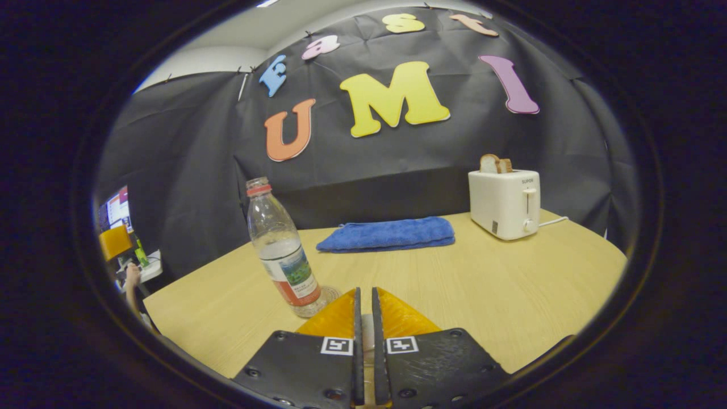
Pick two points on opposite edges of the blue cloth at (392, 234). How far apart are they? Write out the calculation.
Real size ≈ 34.4 cm
Opposite edges: (323, 240), (453, 230)
Apparent size = √((453 − 323)² + (240 − 230)²) = 130 px
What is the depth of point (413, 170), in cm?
62.7
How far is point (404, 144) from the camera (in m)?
0.61
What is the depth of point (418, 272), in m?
0.32
